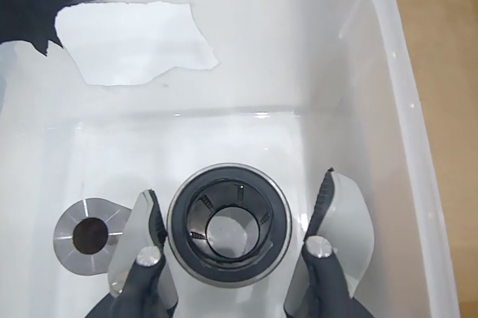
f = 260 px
(1) Does the torn white label at (115, 42) fit in 50 millimeters of space side to side?
a) No
b) Yes
Solution: a)
